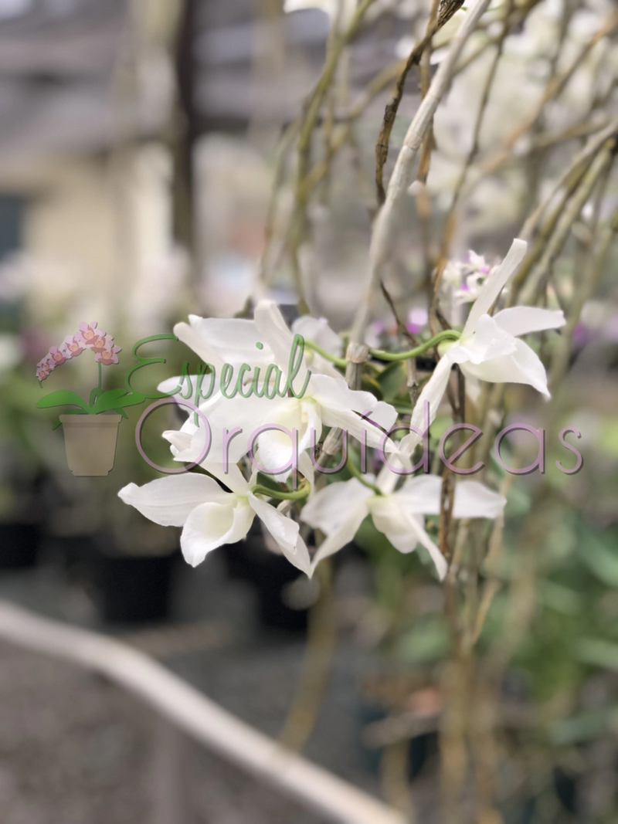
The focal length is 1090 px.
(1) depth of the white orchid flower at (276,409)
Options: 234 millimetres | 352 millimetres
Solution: 352 millimetres
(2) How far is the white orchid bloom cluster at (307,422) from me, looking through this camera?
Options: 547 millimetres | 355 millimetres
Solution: 355 millimetres
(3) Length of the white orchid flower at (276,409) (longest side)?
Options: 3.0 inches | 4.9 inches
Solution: 3.0 inches
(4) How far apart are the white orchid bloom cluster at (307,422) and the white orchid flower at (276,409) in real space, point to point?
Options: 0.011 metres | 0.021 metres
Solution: 0.011 metres
